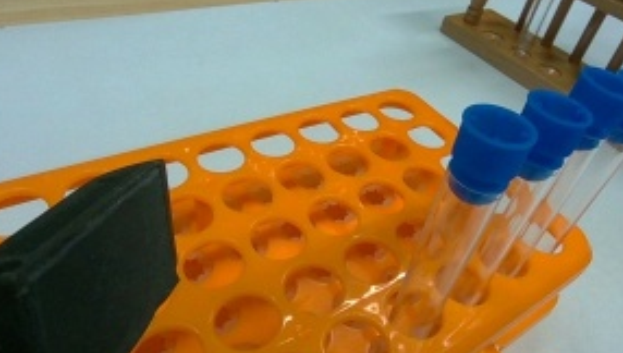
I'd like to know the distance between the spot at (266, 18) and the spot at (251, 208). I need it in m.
About 0.249 m apart.
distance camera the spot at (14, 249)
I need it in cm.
Looks like 6.0 cm.
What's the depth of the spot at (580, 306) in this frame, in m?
I'd estimate 0.213 m.
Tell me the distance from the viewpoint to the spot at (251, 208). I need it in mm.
I'd say 180 mm.
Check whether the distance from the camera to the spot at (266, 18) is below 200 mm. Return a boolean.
false
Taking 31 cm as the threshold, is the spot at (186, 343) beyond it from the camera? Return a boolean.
false
